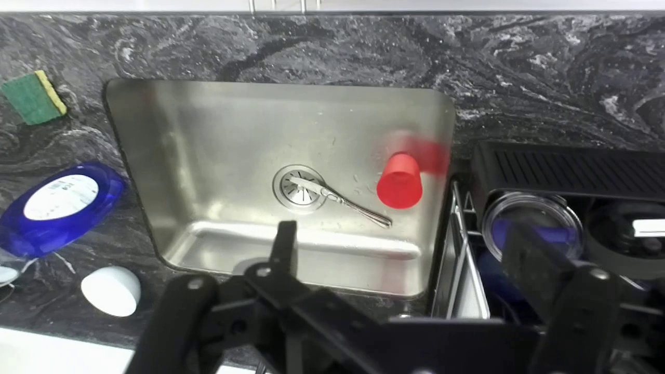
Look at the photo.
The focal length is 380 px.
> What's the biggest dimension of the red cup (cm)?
~10.0 centimetres
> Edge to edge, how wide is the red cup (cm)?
~6.8 centimetres
